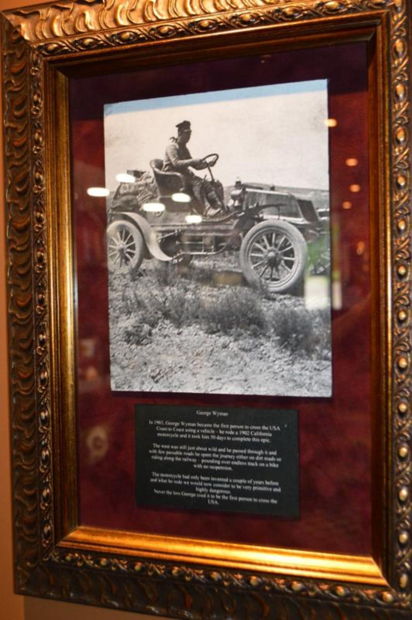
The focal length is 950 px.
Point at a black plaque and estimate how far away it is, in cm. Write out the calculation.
Location: (218, 459)
Edge pixels: (136, 450), (297, 467)
Size in pixels = sqrt((297 - 136)^2 + (467 - 450)^2) = 162 px
Physical size: about 15.4 cm
Distance from the camera = focal length * physical size / size in pixels = 950 * 15.4 / 162 = 90.3 cm
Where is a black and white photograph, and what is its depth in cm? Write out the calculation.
Location: (220, 241)
Edge pixels: (218, 392), (225, 90)
Size in pixels = sqrt((225 - 218)^2 + (392 - 90)^2) = 302 px
Physical size: about 28.4 cm
Distance from the camera = focal length * physical size / size in pixels = 950 * 28.4 / 302 = 89.3 cm
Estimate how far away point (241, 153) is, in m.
0.889
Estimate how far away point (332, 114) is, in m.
0.865
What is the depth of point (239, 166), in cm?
88.9
